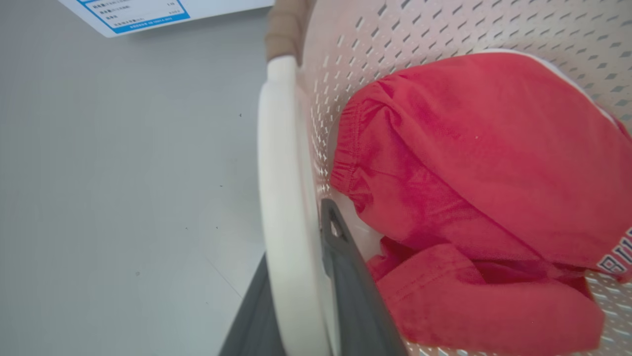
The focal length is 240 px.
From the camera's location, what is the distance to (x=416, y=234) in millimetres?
191

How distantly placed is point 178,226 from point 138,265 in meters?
0.05

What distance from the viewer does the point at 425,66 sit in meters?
0.19

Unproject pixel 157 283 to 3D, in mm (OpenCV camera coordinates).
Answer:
(-142, 86, 215)

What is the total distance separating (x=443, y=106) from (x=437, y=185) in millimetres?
62

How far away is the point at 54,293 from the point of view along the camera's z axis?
219 mm

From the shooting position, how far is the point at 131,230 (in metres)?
0.21

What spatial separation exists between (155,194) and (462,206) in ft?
0.84

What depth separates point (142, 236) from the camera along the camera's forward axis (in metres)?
0.21

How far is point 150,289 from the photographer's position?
0.22 m

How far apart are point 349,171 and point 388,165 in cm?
3.3

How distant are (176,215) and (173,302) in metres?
0.08

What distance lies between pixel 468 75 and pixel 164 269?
29.8 centimetres

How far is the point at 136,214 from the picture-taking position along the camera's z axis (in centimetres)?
21.3

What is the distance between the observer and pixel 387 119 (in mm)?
202

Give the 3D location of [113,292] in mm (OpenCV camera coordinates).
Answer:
(-185, 97, 217)

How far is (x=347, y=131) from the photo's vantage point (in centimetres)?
20.3

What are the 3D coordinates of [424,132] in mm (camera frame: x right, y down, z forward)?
(87, -44, 192)
